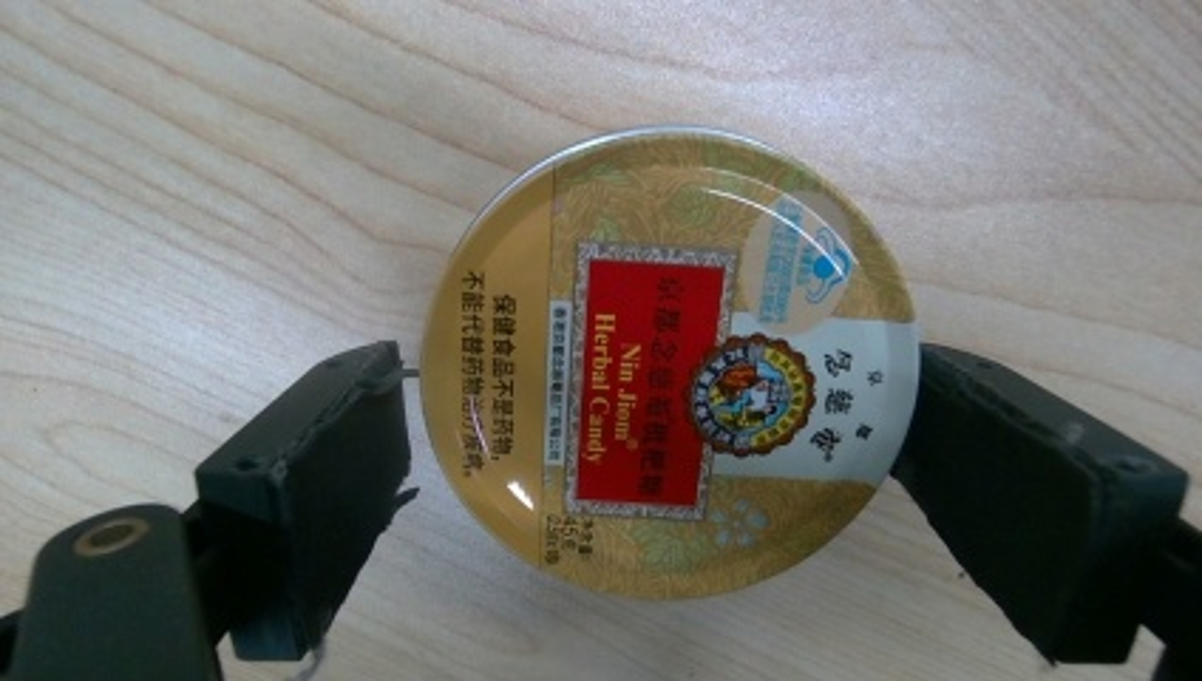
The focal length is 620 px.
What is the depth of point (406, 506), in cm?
11.8
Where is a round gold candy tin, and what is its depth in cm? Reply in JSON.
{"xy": [670, 350], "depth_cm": 8.4}
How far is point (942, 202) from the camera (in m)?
0.100
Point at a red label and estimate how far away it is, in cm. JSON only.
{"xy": [653, 307], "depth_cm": 8.2}
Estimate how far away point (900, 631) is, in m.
0.126
